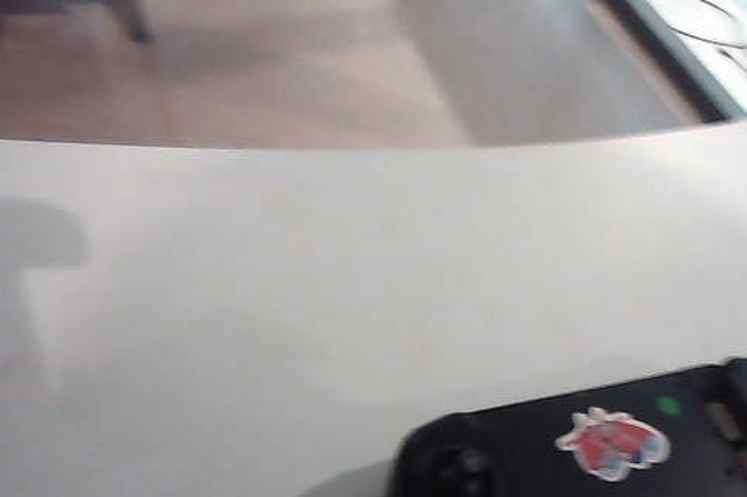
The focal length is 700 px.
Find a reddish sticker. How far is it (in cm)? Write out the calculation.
Pixel: (616, 443)
Endpoints: (575, 426), (650, 465)
Size in the image = sqrt((650 - 575)^2 + (465 - 426)^2) = 85 px
Physical size: about 3.7 cm
Depth = focal length * physical size / size in the image = 700 * 3.7 / 85 = 30.5 cm
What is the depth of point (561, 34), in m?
2.04
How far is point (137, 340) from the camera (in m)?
0.30
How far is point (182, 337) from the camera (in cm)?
31.0
